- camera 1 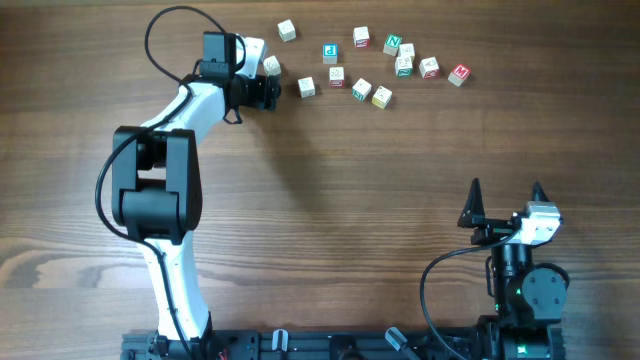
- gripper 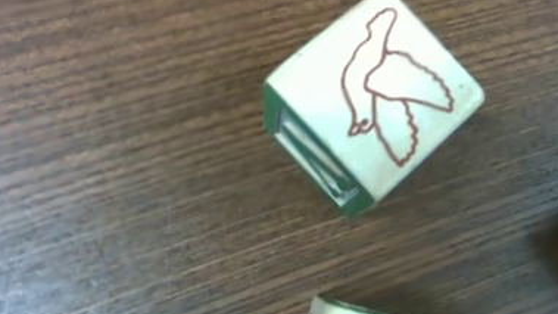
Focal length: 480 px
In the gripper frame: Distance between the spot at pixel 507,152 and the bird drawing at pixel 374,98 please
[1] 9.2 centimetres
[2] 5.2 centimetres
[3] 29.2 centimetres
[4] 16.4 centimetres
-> [2] 5.2 centimetres
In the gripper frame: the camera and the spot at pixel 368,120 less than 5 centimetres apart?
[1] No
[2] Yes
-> [1] No
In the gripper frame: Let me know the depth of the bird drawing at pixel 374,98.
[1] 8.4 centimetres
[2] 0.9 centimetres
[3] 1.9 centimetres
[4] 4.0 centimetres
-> [1] 8.4 centimetres
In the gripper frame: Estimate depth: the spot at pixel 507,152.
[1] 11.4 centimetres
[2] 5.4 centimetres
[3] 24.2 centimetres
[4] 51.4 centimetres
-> [1] 11.4 centimetres
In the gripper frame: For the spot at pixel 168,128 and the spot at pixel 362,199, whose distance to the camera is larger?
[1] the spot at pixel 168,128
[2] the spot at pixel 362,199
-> [1] the spot at pixel 168,128
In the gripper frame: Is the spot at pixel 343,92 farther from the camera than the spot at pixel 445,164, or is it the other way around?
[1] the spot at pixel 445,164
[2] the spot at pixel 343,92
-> [1] the spot at pixel 445,164
